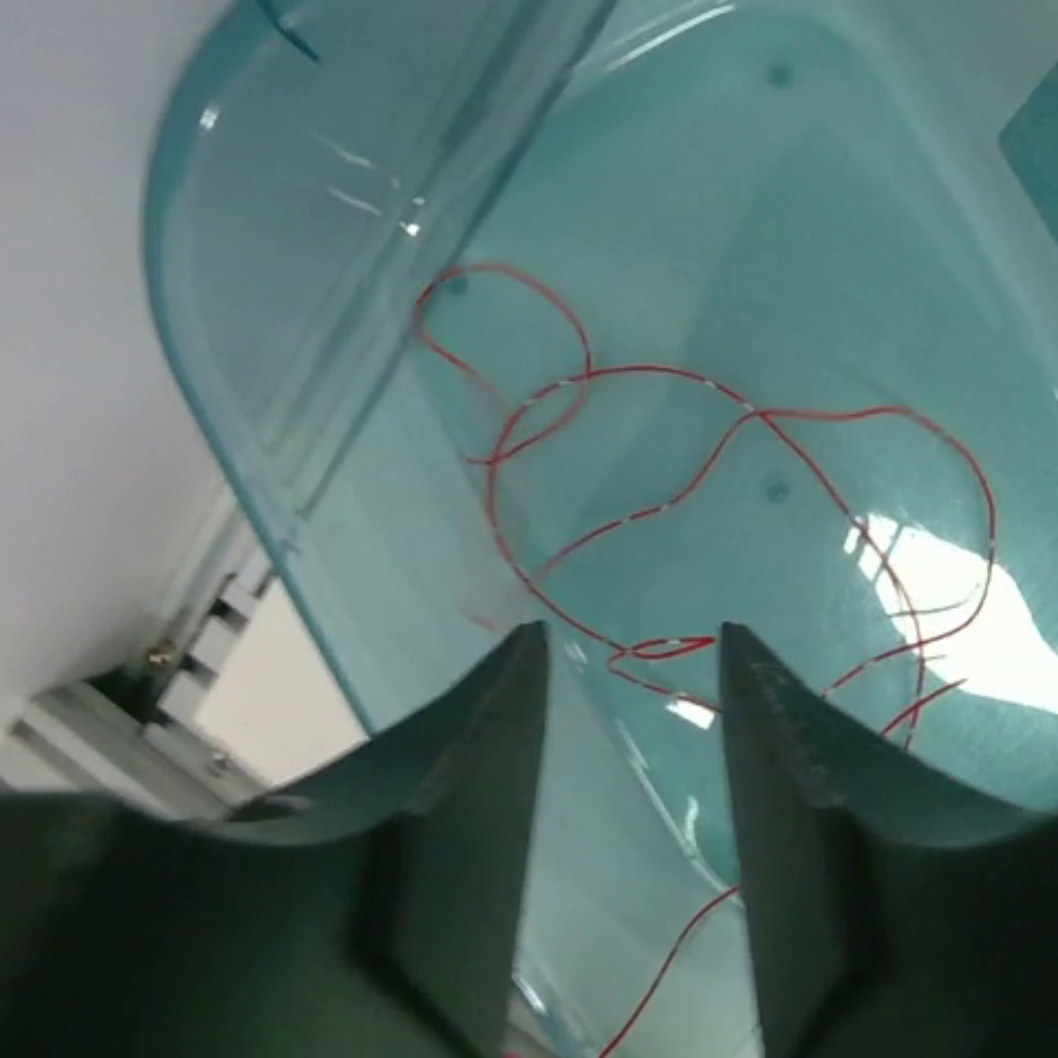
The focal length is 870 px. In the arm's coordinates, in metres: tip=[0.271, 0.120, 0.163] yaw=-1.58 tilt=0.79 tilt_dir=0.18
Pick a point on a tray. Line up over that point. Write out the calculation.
Tray: pixel (922, 177)
Going straight down, the gripper lands at: (719, 542)
Error right in the image ≈ 0.064 m
Error up in the image ≈ 0.118 m
Image right, in the arm's axes = (cos(yaw), sin(yaw)) = (cos(-1.58), sin(-1.58)) = (-0.009, -1.000)
Image up, in the arm's axes = (-sin(yaw), cos(yaw)) = (1.000, -0.009)
Move = error right × image right + error up × image up = 0.064 × (-0.009, -1.000) + 0.118 × (1.000, -0.009) = (0.117, -0.065) m
New position = tip + move = (0.271, 0.120) + (0.117, -0.065) = (0.388, 0.055) m
Length of the move = √(0.117² + (-0.065)²) = 0.134 m
Lined up to begin with (within 0.02 m)? 0.134 ≥ 0.02, so no
